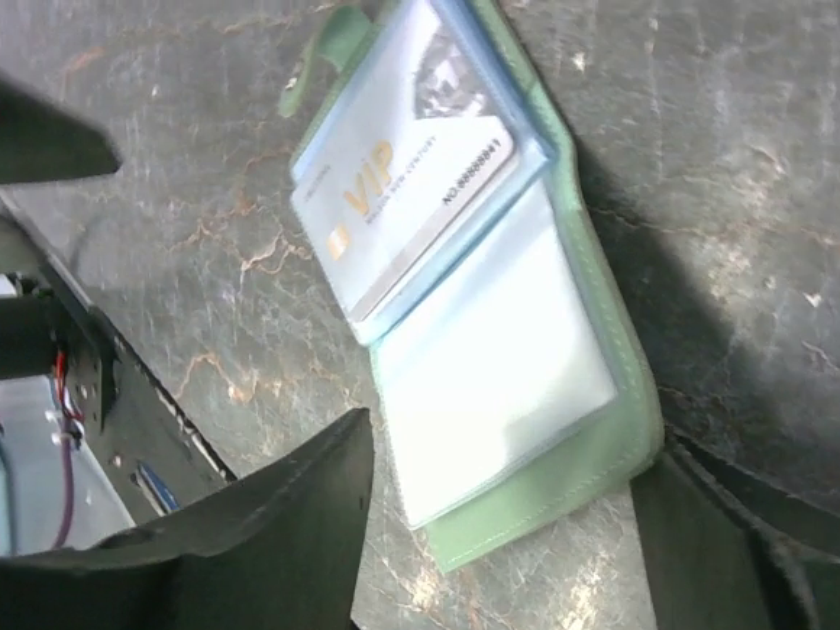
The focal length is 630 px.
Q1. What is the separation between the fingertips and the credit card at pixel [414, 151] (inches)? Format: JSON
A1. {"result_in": 3.2}

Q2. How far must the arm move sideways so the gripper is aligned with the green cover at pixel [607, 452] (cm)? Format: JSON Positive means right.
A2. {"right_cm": 2.3}

